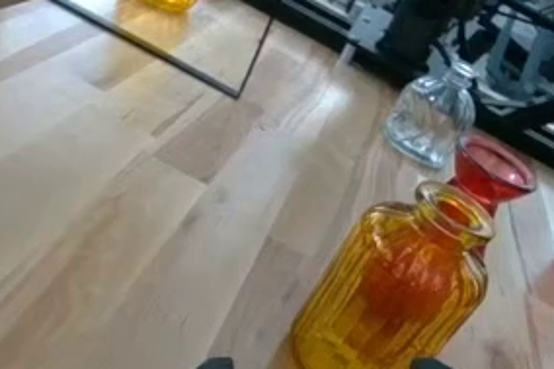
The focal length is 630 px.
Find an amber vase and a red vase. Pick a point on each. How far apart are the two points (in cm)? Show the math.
Amber vase: at (393, 301), depth ≈ 25.2 cm
Red vase: at (486, 168), depth ≈ 28.5 cm
Gap across the image ≈ 7.6 cm
Depth gap = 28.5 − 25.2 = 3.3 cm
Distance = √(gap across the image² + depth gap²) = √(7.6² + 3.3²) = 8.3 cm
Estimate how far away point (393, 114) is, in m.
0.555
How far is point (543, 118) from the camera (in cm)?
68.2
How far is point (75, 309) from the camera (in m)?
0.259
